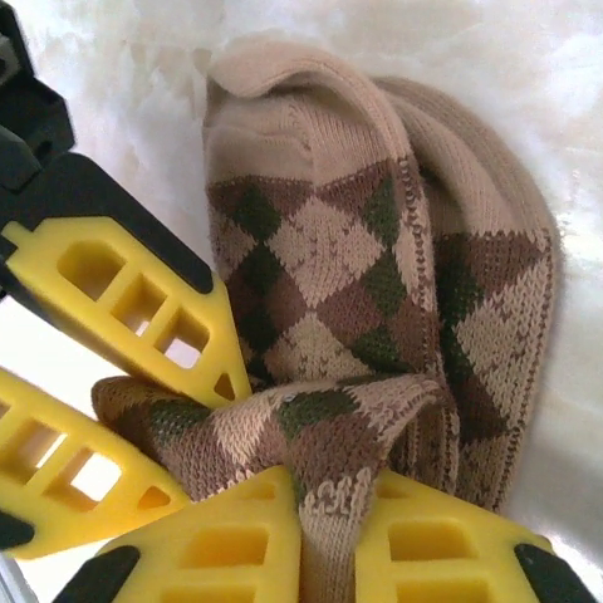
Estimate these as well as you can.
I need the offset from my fingertips to the brown-tan argyle sock at pixel (344, 263) along my own left/right, up/down and forward/back axes. Use centimetres.
Answer: right: 0.5 cm, up: 3.3 cm and forward: 3.5 cm
